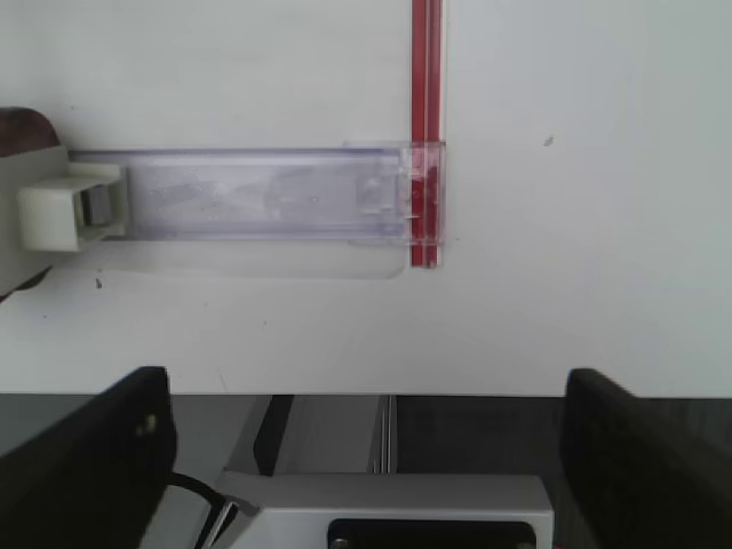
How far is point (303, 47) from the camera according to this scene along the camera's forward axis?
0.646 ft

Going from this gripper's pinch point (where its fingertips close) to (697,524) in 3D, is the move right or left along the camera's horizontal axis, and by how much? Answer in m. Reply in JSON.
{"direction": "right", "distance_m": 0.044}

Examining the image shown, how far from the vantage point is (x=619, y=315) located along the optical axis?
0.727ft

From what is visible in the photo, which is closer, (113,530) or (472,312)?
(113,530)

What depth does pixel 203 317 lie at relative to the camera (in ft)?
0.74

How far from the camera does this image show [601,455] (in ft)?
0.33

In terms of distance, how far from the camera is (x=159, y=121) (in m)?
0.20

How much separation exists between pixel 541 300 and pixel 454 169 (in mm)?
63

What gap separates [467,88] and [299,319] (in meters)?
0.11

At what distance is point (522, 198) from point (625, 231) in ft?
0.14

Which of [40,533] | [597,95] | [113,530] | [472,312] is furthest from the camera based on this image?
[472,312]

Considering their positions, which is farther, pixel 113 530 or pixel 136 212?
pixel 136 212

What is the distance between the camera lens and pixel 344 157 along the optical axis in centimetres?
20.7

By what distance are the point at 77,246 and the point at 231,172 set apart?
0.06 meters

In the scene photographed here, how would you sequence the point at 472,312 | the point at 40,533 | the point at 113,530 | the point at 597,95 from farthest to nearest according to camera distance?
the point at 472,312
the point at 597,95
the point at 113,530
the point at 40,533

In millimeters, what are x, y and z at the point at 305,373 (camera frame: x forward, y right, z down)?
(232, -26, 48)

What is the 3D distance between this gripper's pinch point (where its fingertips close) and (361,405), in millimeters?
164

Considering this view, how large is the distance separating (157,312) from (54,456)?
14.9 centimetres

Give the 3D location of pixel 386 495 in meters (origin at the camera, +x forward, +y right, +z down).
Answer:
(0.227, 0.007, 0.097)

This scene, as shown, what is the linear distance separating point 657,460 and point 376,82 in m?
0.15

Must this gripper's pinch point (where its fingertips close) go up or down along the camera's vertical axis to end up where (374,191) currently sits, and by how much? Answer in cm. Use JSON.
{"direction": "up", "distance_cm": 5.8}

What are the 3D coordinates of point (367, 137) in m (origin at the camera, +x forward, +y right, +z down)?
(0.205, -0.001, -0.044)

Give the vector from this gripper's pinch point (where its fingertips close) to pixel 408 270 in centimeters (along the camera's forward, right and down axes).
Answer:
(9.9, 1.6, -2.8)

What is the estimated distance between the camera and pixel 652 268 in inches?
8.50

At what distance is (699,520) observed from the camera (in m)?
0.07

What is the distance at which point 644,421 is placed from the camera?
0.09 metres
